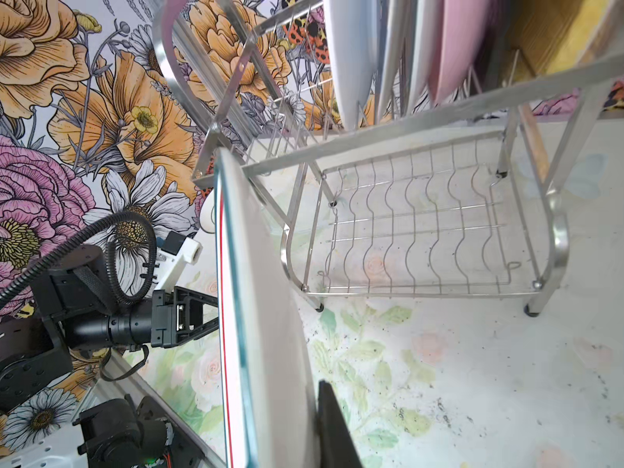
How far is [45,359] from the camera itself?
27.0 centimetres

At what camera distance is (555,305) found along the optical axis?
34.5cm

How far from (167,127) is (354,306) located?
63.7 cm

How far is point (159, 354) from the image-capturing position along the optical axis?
561 millimetres

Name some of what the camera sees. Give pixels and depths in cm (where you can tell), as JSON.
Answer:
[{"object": "dish rack", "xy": [561, 242], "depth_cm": 25.9}, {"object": "red-lettered plate", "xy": [272, 324]}]

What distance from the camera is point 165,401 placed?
0.496 m

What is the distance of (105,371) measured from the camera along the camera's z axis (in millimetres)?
598

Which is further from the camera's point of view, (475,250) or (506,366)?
(475,250)

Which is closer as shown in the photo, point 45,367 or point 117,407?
point 45,367

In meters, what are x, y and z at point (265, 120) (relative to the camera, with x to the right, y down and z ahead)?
(-0.154, -0.338, 0.853)

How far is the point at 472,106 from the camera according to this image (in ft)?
0.494

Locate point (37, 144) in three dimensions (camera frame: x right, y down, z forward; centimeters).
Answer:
(-53.1, -16.2, 49.5)

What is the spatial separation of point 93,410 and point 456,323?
1.795 ft

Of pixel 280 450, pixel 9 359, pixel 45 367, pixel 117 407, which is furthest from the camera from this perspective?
pixel 117 407

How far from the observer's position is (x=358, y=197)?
1.813ft

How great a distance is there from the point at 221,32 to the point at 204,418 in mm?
801

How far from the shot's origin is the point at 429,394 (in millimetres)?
347

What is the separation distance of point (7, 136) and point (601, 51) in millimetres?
766
